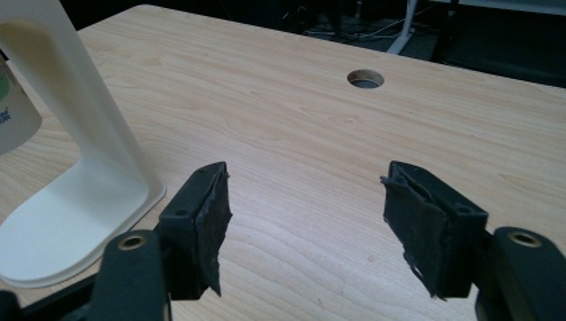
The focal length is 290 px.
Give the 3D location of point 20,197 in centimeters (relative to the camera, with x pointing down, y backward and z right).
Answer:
(3.7, -28.4, -25.8)

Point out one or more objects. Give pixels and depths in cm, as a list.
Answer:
- paper cup (14, 114): 17.5 cm

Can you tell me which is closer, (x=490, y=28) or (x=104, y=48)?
(x=104, y=48)

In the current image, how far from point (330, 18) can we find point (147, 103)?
1.723 meters

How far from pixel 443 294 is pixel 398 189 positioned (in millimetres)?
31

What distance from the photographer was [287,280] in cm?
21.7

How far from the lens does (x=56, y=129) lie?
0.354 metres

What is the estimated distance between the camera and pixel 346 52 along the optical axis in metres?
0.452

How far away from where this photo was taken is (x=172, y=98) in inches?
15.26

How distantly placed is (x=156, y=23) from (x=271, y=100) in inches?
14.13

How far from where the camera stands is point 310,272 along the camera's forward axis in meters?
0.221

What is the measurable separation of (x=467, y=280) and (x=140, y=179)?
0.248 m

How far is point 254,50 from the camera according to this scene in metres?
0.472

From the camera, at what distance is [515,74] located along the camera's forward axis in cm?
78.4

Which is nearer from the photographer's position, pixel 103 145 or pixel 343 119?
pixel 103 145

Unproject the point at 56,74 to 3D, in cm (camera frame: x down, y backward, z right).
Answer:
(-5.6, -18.7, -14.7)

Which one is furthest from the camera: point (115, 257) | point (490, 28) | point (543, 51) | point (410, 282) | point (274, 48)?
point (490, 28)

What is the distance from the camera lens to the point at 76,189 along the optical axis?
0.894ft
